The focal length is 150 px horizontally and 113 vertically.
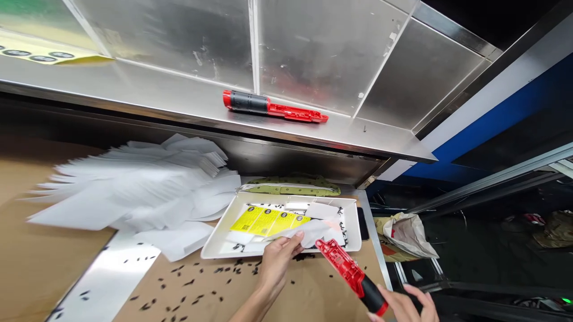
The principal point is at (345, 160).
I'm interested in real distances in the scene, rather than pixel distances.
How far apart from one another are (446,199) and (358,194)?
523mm

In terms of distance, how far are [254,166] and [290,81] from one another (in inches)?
16.19

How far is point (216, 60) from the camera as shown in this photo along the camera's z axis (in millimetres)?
252

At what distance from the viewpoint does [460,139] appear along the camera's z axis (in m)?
0.497

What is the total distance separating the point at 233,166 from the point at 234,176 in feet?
0.247

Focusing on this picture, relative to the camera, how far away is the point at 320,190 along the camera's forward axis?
0.480 meters

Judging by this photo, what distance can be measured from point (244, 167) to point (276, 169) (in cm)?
10.7

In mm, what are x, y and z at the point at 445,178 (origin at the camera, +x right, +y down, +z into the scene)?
(579, 139, 843)

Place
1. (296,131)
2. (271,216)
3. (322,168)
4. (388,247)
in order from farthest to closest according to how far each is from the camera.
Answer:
(388,247), (322,168), (271,216), (296,131)

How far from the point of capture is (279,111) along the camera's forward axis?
0.241 metres

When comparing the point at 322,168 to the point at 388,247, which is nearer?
the point at 322,168

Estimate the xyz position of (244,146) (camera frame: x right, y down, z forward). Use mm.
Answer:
(-309, -55, 451)

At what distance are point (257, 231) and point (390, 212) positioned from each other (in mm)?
1311

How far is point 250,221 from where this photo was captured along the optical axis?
16.77 inches

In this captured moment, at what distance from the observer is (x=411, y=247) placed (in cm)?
73.8

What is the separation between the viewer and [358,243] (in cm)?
42.6

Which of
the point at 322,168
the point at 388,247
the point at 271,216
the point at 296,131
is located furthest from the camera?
the point at 388,247

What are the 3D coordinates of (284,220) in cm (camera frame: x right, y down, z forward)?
(-18.8, 24.7, 45.2)

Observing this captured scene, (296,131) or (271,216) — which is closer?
(296,131)

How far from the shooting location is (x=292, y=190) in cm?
44.7

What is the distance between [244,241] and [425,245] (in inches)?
36.91

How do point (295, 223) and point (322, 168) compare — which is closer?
point (295, 223)

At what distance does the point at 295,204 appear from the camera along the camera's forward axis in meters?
0.496
